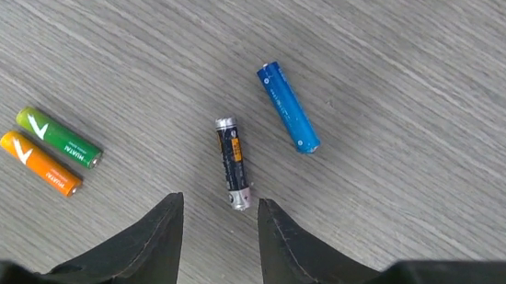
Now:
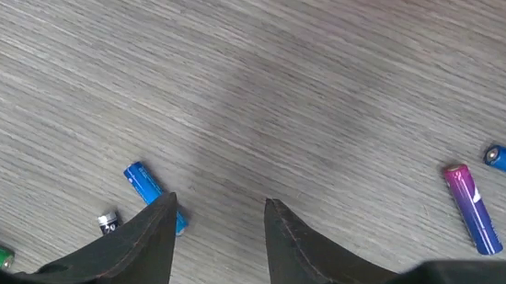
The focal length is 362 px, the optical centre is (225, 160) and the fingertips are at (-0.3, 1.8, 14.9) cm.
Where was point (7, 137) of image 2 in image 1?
[116, 14]
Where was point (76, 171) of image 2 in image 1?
[194, 65]
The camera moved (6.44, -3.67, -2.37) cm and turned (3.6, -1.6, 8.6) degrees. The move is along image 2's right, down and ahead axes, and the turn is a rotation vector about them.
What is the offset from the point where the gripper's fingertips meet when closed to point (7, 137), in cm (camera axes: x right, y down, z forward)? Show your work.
Same point in image 1: (116, 14)
Lens distortion: small
With the camera's turn undone = (116, 14) rotated by (-3.6, 1.6, -8.6) degrees = (111, 57)
Disparity in x = 111 - 7 = 104 px
Pixels from centre = 111 - 225 = -114 px
Depth = (focal length × move right - pixels from centre × move ahead) / disparity = (362 × 6.44 - (-114) × (-2.37)) / 104 = (2331.28 - 270.18) / 104 = 2061.1 / 104 = 19.8 cm
Right of the camera ≈ -12.1 cm
Down from the camera ≈ -1.3 cm
Offset = (right, down, depth) - fingertips = (-12.1, -1.3, 19.8) - (-0.3, 1.8, 14.9) = (-11.8, -3.1, 4.9) cm
Between the fingers? no
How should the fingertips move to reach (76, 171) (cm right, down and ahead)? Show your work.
Same point in image 1: (194, 65)
Lens distortion: small
With the camera's turn undone = (194, 65) rotated by (-3.6, 1.6, -8.6) degrees = (193, 94)
Disparity in x = 193 - 76 = 117 px
Pixels from centre = 193 - 225 = -32 px
Depth = (focal length × move right - pixels from centre × move ahead) / disparity = (362 × 6.44 - (-32) × (-2.37)) / 117 = (2331.28 - 75.84) / 117 = 2255.44 / 117 = 19.3 cm
Right of the camera = (x - centre x) × depth / focal length = (76 - 225) × 19.3 / 362 = -7.9 cm
Down from the camera = (y - centre y) × depth / focal length = (171 - 160) × 19.3 / 362 = 0.6 cm
Offset = (right, down, depth) - fingertips = (-7.9, 0.6, 19.3) - (-0.3, 1.8, 14.9) = (-7.6, -1.2, 4.4) cm
Between the fingers? no
